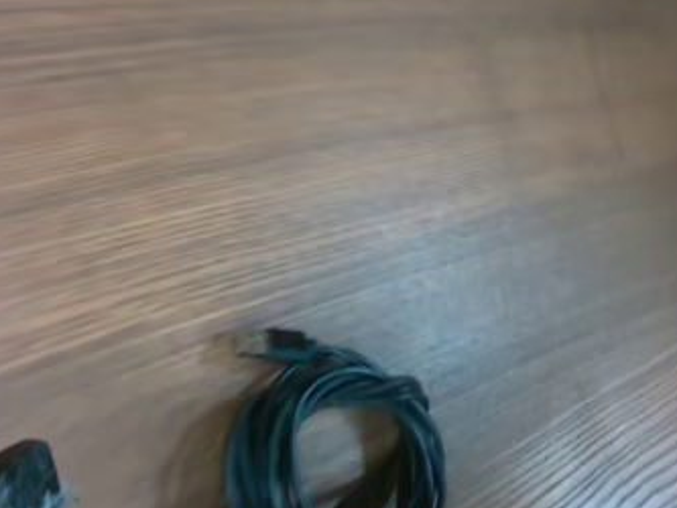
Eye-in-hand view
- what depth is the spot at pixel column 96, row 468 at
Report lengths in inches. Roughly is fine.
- 9 inches or so.
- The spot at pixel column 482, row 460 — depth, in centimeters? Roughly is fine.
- Looks like 32 centimeters.
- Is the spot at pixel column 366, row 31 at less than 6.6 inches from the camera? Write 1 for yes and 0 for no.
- 0
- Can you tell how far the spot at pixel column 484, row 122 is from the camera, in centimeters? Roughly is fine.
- Its depth is about 37 centimeters.
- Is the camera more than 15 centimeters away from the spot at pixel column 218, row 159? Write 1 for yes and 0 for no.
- 1
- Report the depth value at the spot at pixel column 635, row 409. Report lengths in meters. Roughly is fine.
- Roughly 0.38 meters from the viewpoint.
